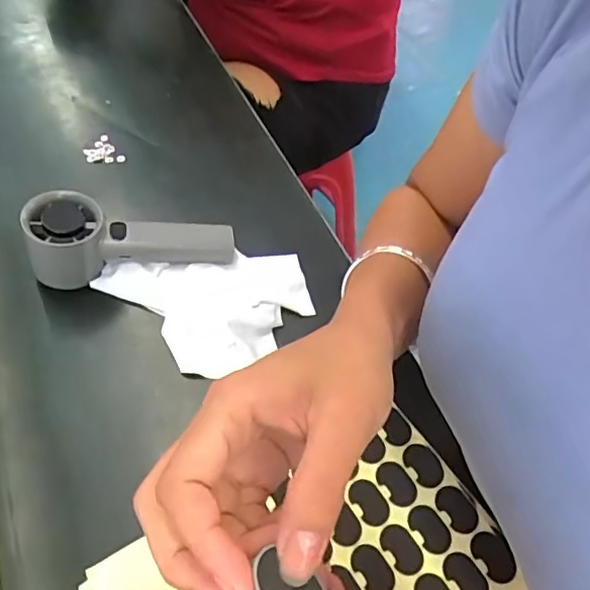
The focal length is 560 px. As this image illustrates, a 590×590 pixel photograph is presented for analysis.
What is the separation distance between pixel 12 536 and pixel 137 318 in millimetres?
167

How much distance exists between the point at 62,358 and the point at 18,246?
0.378 ft

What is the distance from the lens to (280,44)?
31.43 inches

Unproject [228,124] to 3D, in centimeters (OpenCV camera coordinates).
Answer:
(-6.8, -17.4, 57.3)

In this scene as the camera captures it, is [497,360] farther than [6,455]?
No

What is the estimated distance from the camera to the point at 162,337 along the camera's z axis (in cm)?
42.4

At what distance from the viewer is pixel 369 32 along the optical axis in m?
0.839

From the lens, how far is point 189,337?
16.68 inches

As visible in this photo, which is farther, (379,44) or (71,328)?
(379,44)

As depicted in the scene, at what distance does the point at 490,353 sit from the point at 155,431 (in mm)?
233

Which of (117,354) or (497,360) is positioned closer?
(497,360)

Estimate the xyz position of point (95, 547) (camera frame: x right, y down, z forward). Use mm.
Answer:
(-118, 149, 331)

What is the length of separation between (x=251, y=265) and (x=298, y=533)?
0.300m

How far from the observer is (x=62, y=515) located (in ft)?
1.118

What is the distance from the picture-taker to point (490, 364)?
0.253 m

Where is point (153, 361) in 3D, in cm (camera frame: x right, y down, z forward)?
(-10.5, 4.9, 41.3)

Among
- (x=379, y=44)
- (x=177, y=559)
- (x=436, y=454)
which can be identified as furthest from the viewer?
(x=379, y=44)

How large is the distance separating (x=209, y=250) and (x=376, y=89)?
581mm

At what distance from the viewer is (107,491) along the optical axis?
0.354m

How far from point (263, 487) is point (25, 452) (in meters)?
0.203

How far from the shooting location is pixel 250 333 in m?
0.430

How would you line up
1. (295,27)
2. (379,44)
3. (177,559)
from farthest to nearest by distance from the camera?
(379,44)
(295,27)
(177,559)

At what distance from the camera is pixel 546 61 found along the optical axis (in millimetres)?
242
